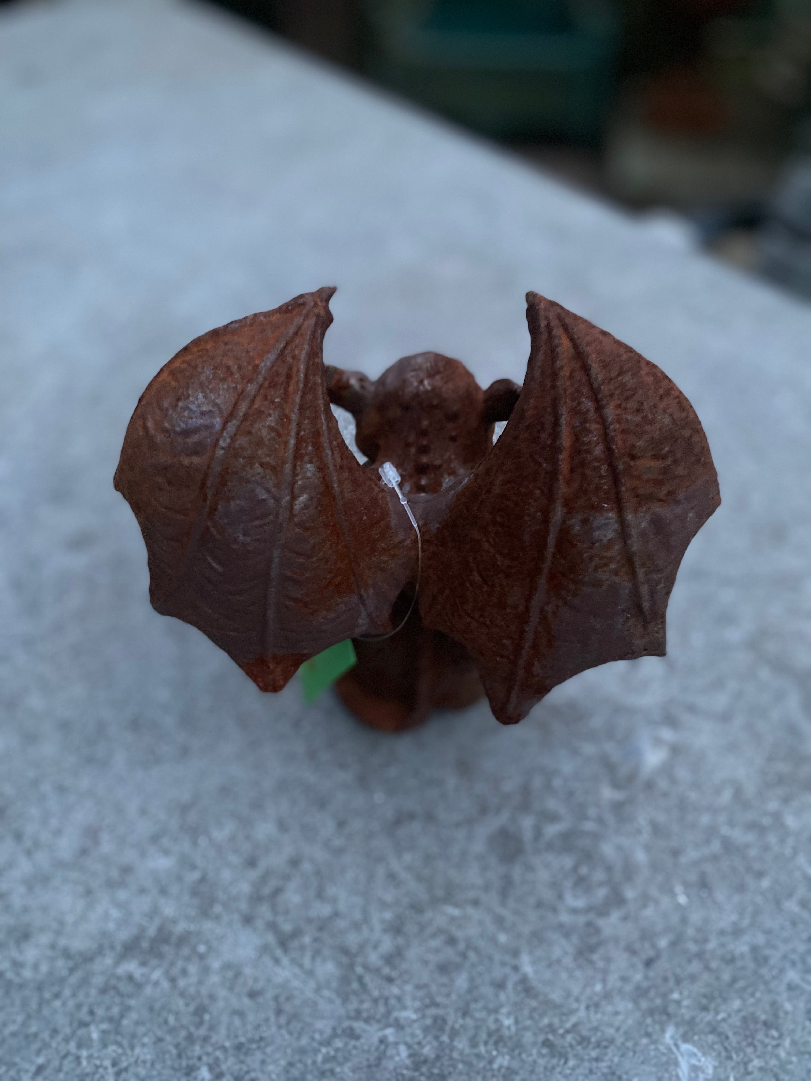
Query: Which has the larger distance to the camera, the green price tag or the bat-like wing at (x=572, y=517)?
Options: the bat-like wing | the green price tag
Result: the green price tag
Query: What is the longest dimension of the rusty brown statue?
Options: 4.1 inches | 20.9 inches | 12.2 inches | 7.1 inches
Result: 7.1 inches
